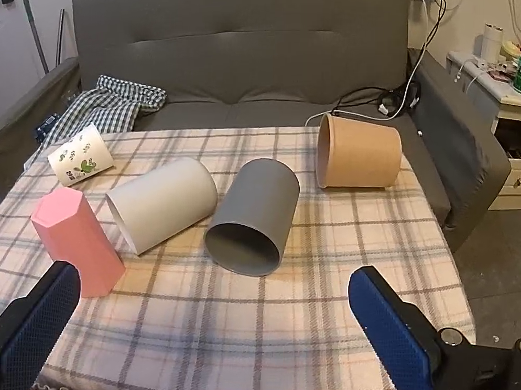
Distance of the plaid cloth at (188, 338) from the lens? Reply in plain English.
About 0.245 m from the camera.

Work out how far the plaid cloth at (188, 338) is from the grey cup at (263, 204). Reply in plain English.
approx 0.133 m

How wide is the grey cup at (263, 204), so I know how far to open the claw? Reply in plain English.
That'd be about 0.064 m.

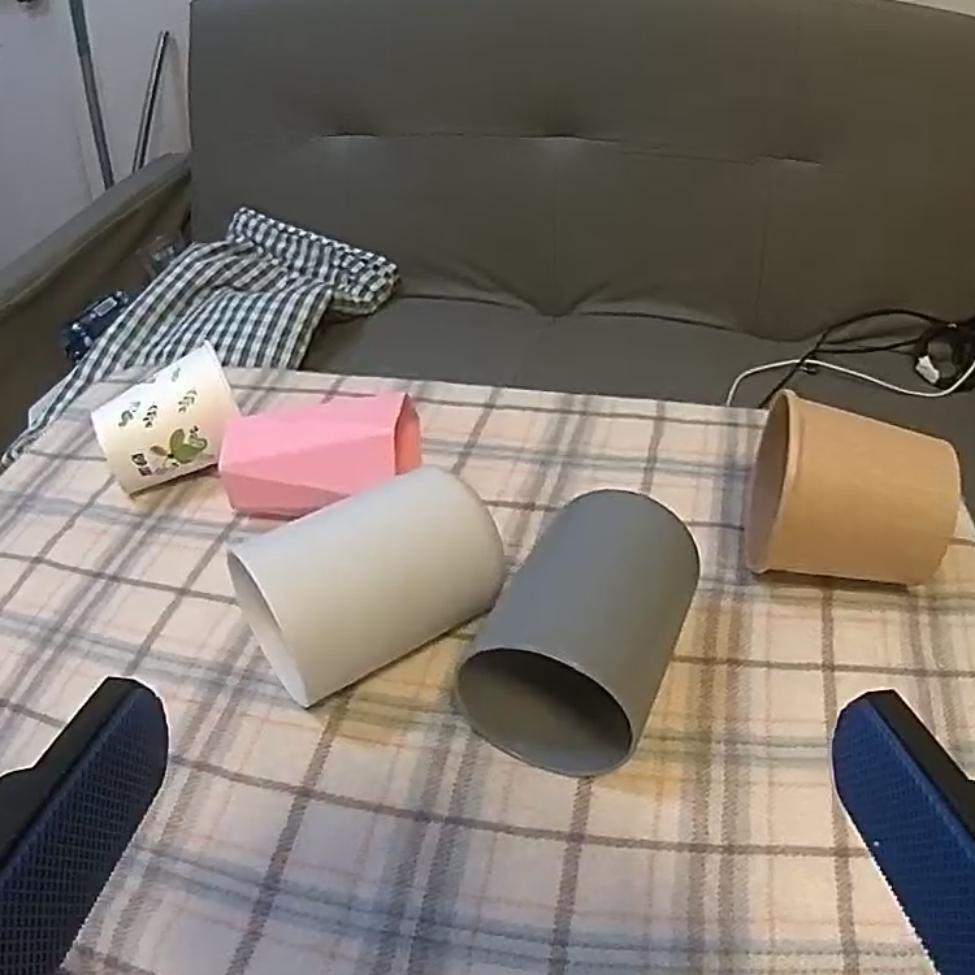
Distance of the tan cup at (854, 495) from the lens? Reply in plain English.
About 0.329 m from the camera.

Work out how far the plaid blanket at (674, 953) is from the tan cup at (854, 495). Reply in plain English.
approx 0.205 m

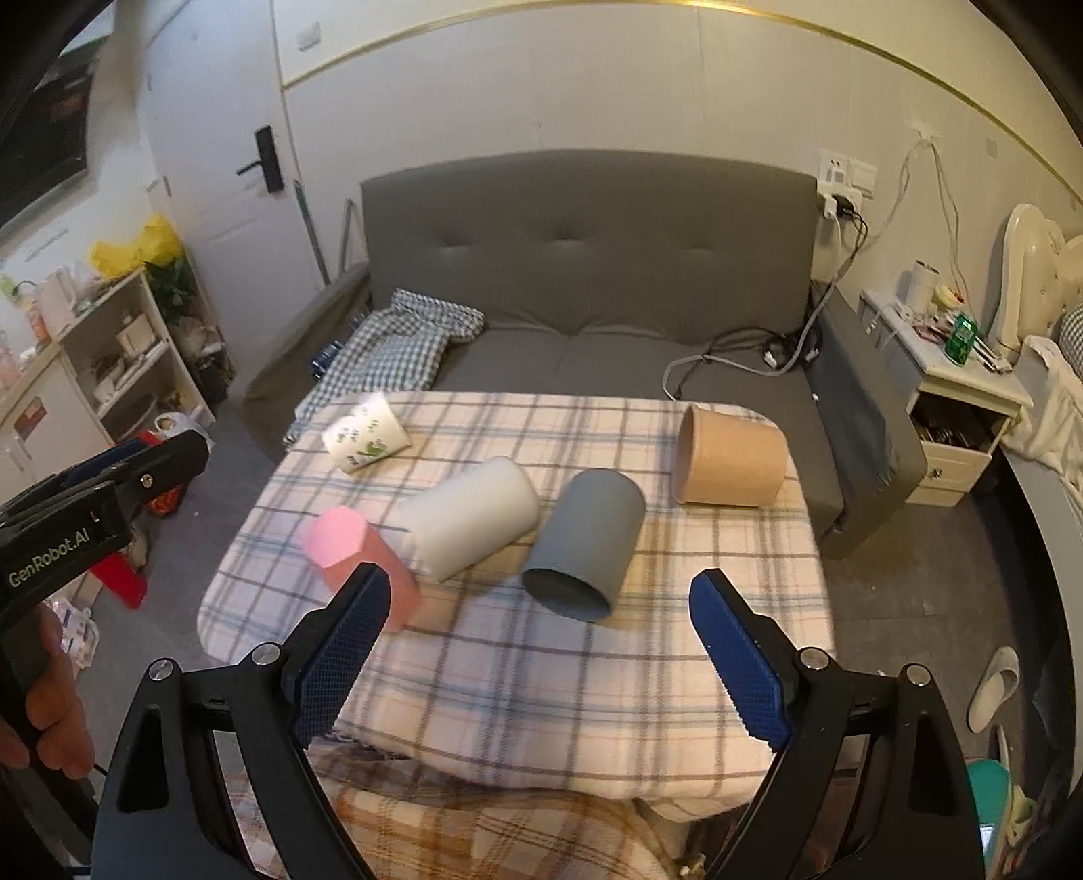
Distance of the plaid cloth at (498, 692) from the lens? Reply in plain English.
About 0.264 m from the camera.

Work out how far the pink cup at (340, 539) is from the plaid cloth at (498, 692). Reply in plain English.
approx 0.155 m

